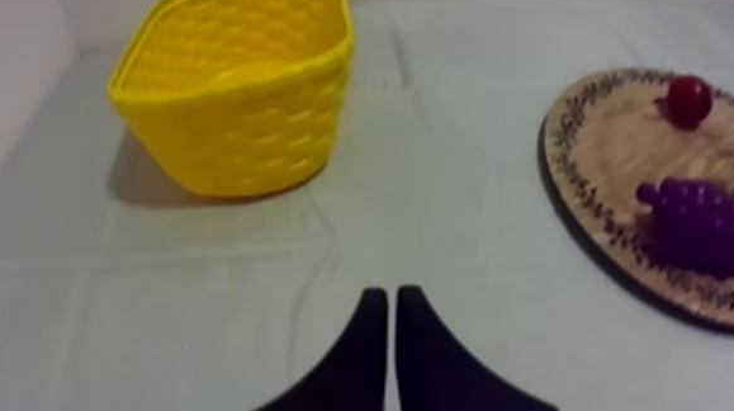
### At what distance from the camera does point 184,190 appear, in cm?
About 41.9 centimeters.

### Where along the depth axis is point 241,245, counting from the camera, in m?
It's 0.369 meters away.

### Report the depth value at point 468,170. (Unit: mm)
About 407 millimeters.

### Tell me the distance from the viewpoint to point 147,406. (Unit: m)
The depth is 0.277 meters.

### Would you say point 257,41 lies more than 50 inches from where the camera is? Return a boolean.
False

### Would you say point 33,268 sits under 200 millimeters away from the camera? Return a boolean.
False

